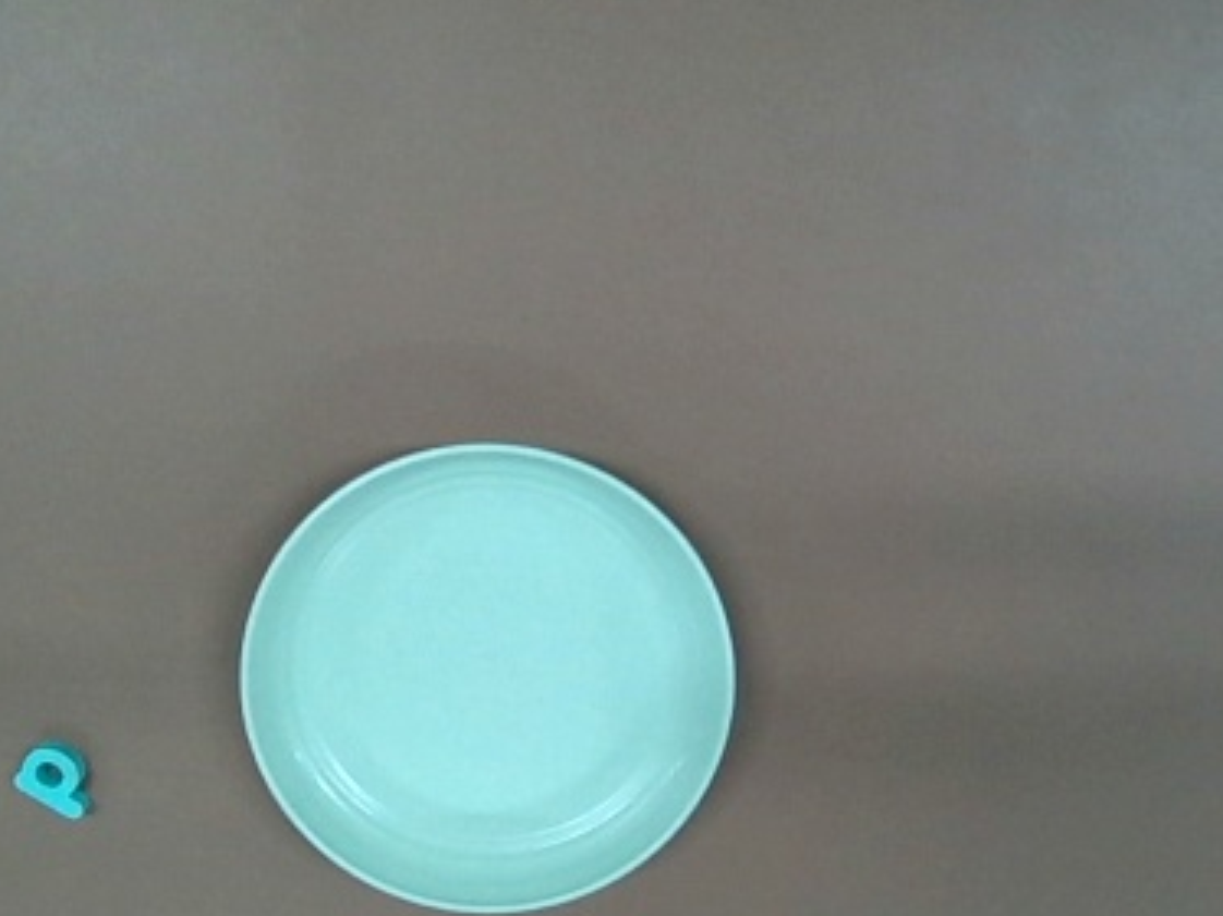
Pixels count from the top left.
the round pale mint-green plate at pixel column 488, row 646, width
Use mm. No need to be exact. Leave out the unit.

198

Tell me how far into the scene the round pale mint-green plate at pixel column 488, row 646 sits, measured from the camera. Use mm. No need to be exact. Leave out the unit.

528

